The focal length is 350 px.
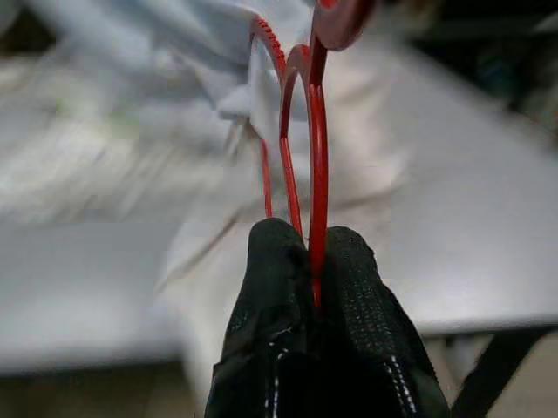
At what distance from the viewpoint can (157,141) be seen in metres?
0.31

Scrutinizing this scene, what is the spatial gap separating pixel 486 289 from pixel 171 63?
0.28 meters

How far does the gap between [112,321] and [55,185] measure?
6.18 inches

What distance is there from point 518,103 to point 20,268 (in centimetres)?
105.9

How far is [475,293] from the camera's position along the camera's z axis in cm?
20.8

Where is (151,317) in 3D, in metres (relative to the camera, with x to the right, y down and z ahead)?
(-0.070, 0.061, 0.195)

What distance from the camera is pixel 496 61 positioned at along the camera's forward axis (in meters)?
0.90

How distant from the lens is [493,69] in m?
0.91

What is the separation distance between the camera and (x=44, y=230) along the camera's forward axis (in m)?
0.27

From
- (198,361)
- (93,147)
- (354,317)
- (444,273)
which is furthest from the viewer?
(93,147)

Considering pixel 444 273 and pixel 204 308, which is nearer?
pixel 204 308

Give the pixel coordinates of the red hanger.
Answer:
(319, 139)

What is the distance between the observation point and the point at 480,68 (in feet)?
2.98

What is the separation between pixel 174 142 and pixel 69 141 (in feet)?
0.33

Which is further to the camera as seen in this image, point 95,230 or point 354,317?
point 95,230

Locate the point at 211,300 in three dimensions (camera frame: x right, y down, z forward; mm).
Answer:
(-34, 49, 184)

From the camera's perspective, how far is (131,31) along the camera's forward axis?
10.87 inches

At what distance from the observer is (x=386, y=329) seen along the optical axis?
0.192 ft
